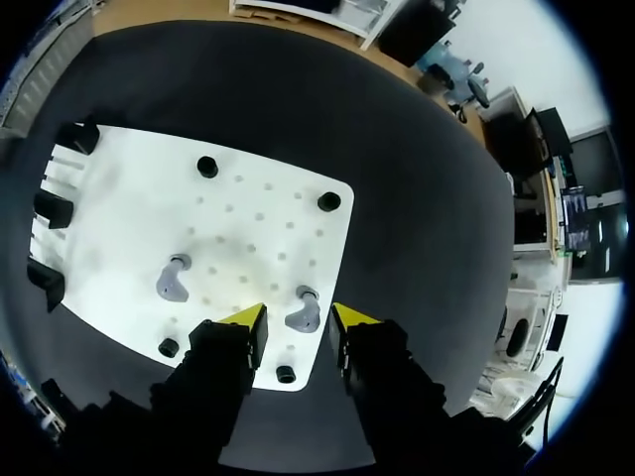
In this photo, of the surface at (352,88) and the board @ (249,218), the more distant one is the surface at (352,88).
